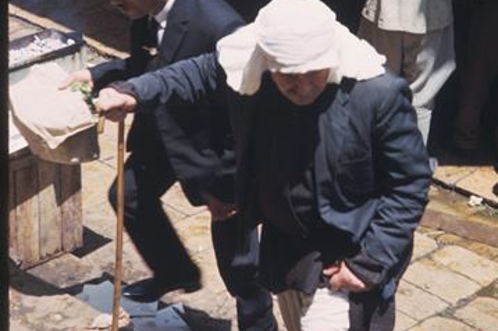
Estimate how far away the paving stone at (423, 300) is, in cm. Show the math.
Edge pixels: (399, 284), (444, 310)
Physical span ≈ 29.8 cm
Apparent span = sqrt((444 - 399)^2 + (310 - 284)^2) = 52 px
Focal length ≈ 1240 px
Distance = focal length * physical span / apparent span = 1240 * 29.8 / 52 = 710.6 cm
